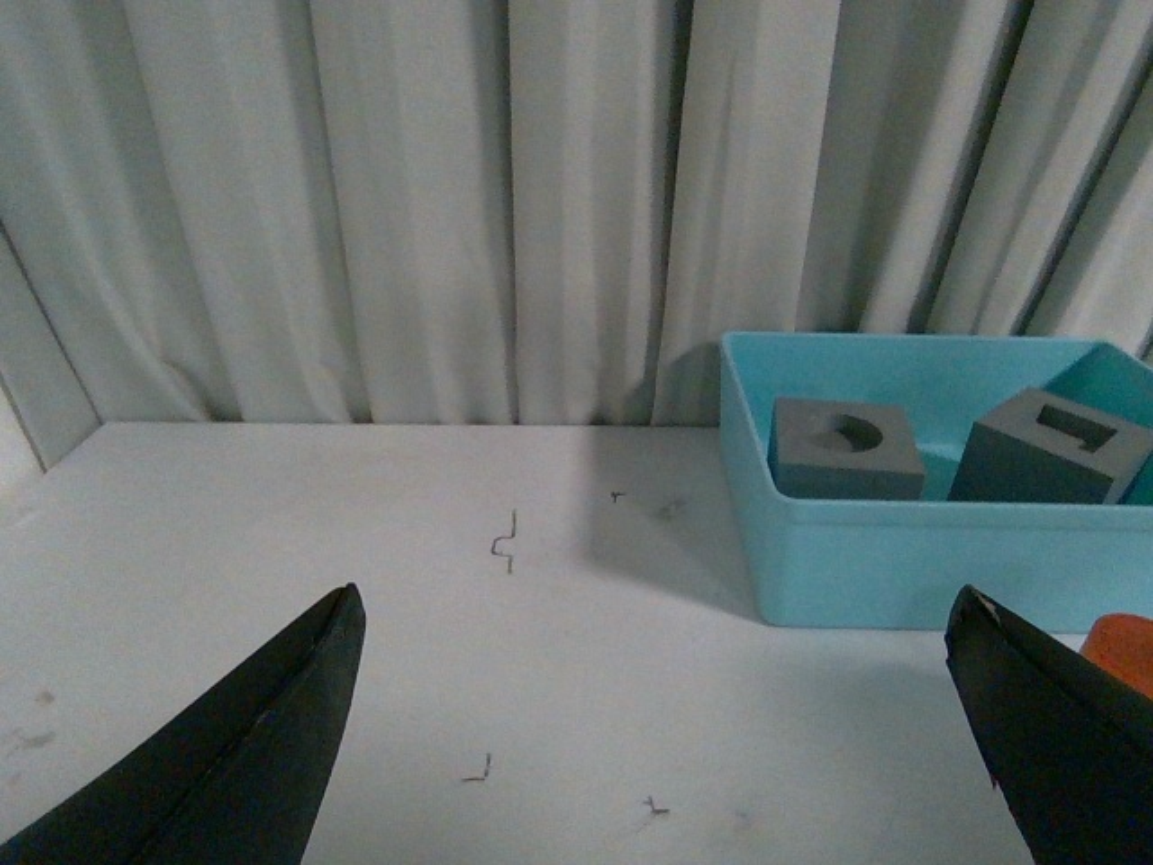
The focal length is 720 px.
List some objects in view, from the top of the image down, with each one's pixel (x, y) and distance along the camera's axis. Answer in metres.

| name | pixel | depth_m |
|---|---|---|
| dark gray block | [1036, 446] | 0.473 |
| dark gray block | [818, 449] | 0.469 |
| orange object | [1119, 644] | 0.331 |

